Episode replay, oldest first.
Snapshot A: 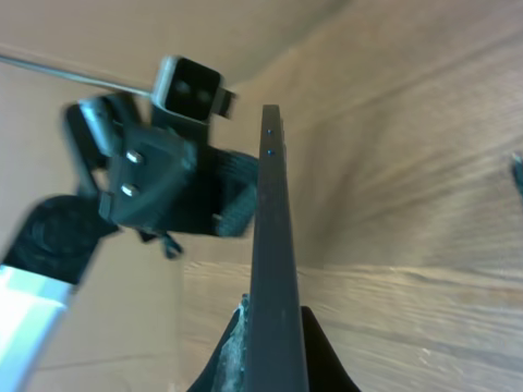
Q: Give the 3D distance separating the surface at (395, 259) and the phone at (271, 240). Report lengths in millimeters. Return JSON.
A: {"answer_mm": 343}
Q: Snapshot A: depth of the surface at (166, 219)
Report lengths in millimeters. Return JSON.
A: {"answer_mm": 247}
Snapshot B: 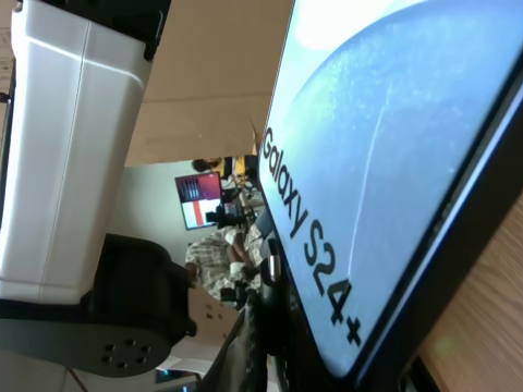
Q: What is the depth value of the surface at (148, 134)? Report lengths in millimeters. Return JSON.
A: {"answer_mm": 942}
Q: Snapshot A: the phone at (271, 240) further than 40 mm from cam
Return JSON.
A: {"answer": true}
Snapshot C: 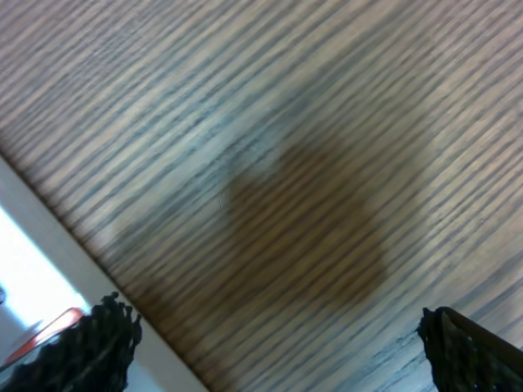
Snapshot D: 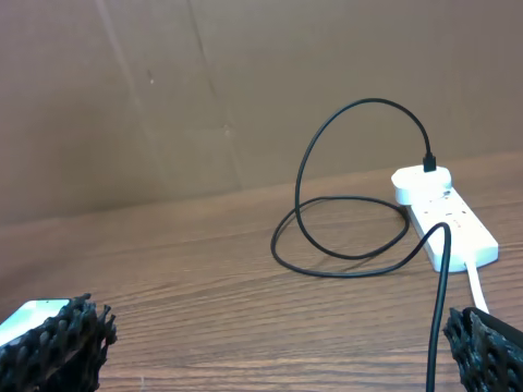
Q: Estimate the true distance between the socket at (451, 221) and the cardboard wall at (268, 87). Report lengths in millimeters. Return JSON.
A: {"answer_mm": 348}
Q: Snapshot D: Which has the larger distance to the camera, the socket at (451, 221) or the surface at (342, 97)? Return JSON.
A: {"answer": "surface at (342, 97)"}
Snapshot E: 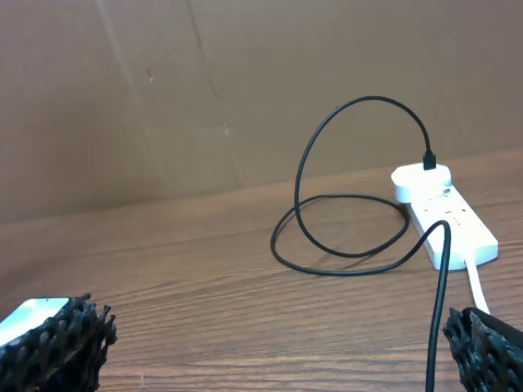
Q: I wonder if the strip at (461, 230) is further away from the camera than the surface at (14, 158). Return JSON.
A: {"answer": false}
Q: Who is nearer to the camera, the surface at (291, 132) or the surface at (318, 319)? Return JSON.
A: {"answer": "surface at (318, 319)"}
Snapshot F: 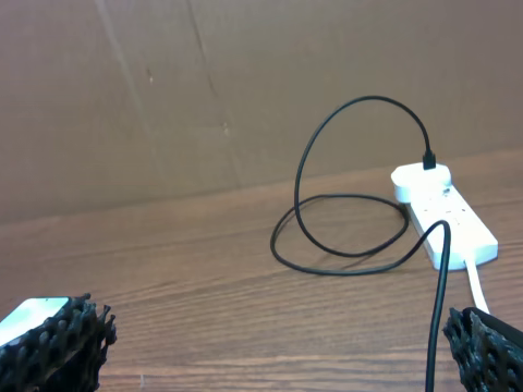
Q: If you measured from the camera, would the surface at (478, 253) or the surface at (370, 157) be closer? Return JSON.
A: {"answer": "surface at (478, 253)"}
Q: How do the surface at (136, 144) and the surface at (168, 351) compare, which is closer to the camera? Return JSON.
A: {"answer": "surface at (168, 351)"}
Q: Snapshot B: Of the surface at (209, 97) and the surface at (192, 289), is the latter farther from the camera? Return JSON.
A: {"answer": false}
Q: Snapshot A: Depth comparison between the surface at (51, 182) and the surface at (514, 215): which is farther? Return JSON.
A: {"answer": "surface at (51, 182)"}
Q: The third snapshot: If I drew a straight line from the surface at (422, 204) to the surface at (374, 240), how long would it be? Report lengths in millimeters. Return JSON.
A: {"answer_mm": 20}
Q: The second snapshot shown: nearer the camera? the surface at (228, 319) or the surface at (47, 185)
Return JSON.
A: {"answer": "surface at (47, 185)"}
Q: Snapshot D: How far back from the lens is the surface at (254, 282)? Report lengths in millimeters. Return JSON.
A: {"answer_mm": 408}
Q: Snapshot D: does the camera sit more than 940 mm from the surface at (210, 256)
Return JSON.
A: {"answer": false}
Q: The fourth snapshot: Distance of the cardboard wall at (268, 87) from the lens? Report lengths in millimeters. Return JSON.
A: {"answer_mm": 575}
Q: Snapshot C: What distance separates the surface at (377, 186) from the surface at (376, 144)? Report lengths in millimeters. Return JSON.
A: {"answer_mm": 14}
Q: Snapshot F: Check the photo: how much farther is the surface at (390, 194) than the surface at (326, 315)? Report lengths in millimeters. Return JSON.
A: {"answer_mm": 174}
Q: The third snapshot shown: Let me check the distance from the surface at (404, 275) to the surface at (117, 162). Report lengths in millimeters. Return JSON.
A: {"answer_mm": 103}
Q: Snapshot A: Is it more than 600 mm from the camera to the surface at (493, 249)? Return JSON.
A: {"answer": false}
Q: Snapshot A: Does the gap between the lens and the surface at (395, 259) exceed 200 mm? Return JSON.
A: {"answer": true}
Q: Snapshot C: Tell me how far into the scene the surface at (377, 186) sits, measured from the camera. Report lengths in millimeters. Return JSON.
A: {"answer_mm": 116}
